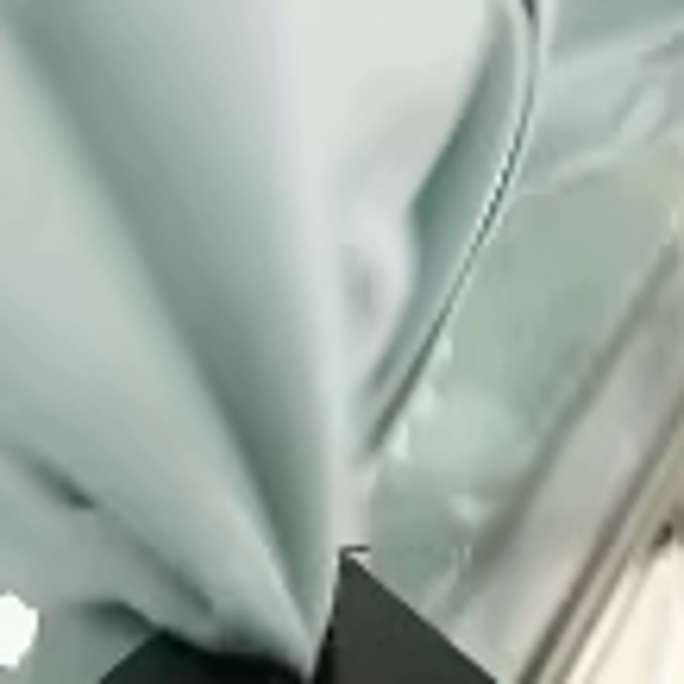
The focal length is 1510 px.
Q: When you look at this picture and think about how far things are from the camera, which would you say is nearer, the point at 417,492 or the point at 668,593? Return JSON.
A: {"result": "point at 417,492"}
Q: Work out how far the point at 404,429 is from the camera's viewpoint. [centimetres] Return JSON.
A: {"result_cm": 50.6}
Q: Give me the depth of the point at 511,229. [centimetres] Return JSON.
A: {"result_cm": 54.9}
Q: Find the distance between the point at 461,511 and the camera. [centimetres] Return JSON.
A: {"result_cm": 53.5}
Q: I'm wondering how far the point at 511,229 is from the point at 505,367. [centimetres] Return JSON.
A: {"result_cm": 5.0}
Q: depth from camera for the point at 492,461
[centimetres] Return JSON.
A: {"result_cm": 55.0}
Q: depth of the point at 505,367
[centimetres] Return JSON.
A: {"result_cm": 55.3}
